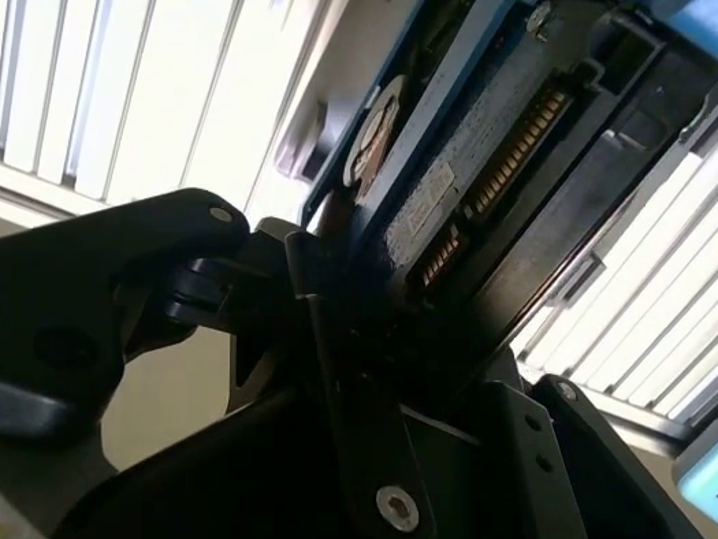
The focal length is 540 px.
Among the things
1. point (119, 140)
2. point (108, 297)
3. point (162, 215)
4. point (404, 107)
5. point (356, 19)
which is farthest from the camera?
point (119, 140)

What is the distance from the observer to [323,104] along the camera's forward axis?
0.297 metres

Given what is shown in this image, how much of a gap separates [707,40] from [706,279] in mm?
341

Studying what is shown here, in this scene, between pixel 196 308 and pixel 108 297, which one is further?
pixel 196 308

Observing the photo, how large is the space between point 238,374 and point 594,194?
7.5cm

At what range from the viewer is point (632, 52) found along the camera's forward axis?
8.4cm

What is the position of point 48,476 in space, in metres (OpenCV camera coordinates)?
(-0.036, 0.024, 0.062)

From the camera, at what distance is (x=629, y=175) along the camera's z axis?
0.087 meters

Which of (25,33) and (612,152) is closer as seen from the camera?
(612,152)

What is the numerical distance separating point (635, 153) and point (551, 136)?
1.4 cm

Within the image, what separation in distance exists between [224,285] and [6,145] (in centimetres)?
29.3

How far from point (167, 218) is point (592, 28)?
0.264 ft

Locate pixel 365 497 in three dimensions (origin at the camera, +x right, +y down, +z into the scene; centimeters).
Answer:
(0.1, 2.8, 6.5)

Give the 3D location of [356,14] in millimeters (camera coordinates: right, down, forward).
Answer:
(-1, -130, 274)

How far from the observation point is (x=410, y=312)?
0.362ft

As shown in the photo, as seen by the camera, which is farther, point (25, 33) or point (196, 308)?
point (25, 33)

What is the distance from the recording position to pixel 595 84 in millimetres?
87

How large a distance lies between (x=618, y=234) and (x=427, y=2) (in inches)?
9.32

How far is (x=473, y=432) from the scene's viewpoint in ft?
0.332

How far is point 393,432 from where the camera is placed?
0.078 meters

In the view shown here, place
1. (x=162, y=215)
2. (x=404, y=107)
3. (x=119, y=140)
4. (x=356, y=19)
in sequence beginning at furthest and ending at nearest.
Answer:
(x=119, y=140)
(x=356, y=19)
(x=404, y=107)
(x=162, y=215)

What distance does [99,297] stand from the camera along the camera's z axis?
7.8cm

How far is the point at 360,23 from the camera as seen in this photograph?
27.5 centimetres
